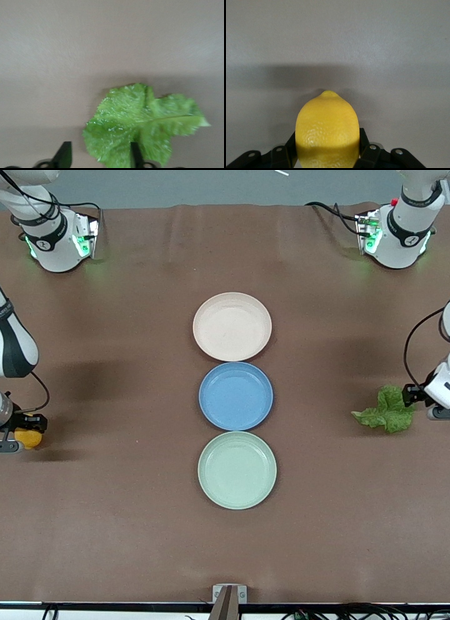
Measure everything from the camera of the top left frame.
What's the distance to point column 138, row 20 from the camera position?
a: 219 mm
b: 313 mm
a

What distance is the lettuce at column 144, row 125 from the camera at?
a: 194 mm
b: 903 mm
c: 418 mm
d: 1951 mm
a

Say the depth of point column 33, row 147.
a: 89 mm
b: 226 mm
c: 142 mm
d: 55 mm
b

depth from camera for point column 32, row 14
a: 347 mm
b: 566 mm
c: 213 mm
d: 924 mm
c

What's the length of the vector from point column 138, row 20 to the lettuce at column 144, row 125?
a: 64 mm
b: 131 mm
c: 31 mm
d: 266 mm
b

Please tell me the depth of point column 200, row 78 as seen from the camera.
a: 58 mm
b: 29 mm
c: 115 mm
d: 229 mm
d

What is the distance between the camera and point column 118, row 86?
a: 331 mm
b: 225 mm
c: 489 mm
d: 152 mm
b

